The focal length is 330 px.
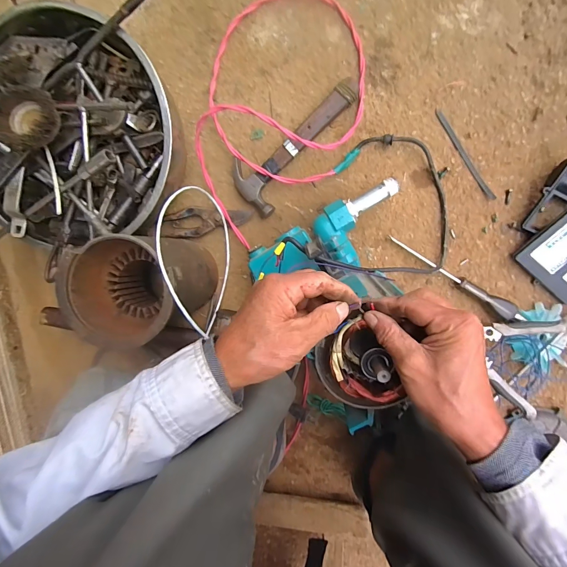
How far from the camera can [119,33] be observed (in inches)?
15.81

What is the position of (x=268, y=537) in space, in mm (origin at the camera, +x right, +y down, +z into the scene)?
(-25, 473, 623)

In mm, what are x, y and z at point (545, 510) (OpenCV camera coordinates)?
(172, 148, 212)

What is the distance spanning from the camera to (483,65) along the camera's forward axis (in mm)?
483

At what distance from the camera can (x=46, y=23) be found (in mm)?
448

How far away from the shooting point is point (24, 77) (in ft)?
1.418

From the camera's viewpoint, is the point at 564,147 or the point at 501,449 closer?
the point at 501,449

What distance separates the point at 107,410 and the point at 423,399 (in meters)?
0.252

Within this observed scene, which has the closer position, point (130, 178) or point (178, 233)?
point (130, 178)

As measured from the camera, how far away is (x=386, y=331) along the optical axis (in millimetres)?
287

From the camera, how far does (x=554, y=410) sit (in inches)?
20.40

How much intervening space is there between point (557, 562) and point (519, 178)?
48.9cm

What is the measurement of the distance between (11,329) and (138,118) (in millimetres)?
549

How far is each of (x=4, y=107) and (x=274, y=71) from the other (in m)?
0.370

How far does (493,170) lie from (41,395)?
0.956 m

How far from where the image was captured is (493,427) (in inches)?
9.37

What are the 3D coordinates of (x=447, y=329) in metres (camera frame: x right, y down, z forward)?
(0.127, 0.035, 0.249)

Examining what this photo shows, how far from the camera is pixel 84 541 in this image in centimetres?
18.2

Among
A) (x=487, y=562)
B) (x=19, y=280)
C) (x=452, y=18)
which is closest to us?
(x=487, y=562)

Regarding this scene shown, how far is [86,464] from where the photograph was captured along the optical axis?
244 millimetres

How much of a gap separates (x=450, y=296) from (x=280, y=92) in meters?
0.435

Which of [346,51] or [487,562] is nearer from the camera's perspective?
[487,562]

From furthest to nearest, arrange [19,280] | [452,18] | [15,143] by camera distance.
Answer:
[19,280] > [452,18] > [15,143]
